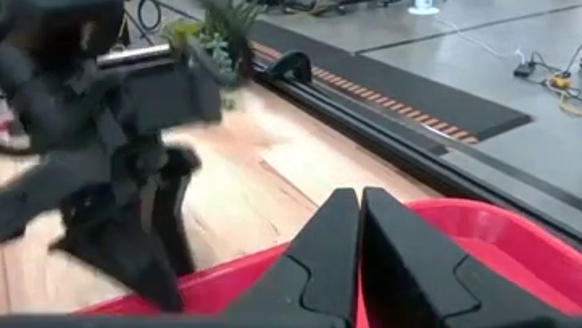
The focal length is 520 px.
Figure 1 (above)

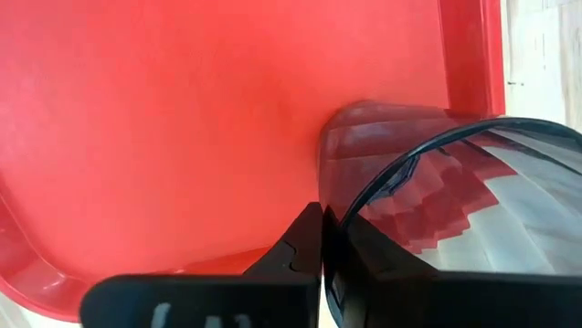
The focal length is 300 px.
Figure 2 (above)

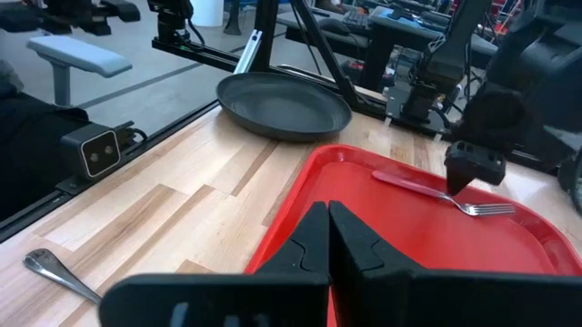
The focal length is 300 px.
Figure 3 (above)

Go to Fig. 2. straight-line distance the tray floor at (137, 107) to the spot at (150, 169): 3.9 centimetres
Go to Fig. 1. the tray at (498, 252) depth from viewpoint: 36.6 centimetres
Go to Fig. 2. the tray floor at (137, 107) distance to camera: 17.6 centimetres
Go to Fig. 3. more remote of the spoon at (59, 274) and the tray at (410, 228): the tray
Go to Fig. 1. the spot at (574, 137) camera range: 278.5 centimetres
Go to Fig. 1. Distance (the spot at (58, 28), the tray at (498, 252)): 31.3 centimetres
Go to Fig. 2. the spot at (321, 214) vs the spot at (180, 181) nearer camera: the spot at (321, 214)
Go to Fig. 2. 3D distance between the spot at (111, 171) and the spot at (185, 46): 9.3 centimetres
